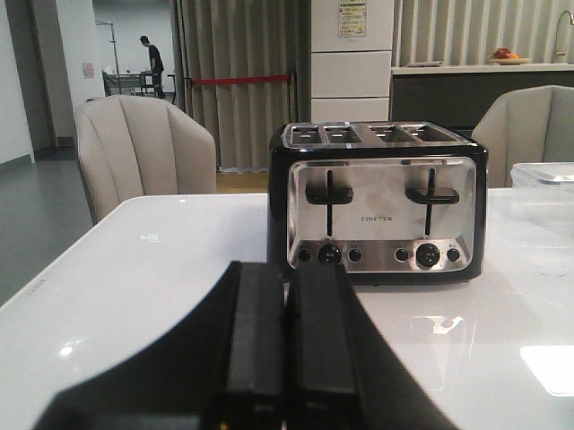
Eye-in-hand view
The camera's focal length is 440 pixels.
what depth is the spot at pixel (198,368) at
Answer:
around 0.07 m
please estimate depth for the spot at pixel (168,149)
Answer:
around 1.63 m
Between the spot at pixel (240,273) and the spot at pixel (544,120), which is nearer the lens?
Answer:
the spot at pixel (240,273)
Can you tell me whether the spot at pixel (421,355) or the spot at pixel (551,89) is closer to the camera?
Answer:
the spot at pixel (421,355)
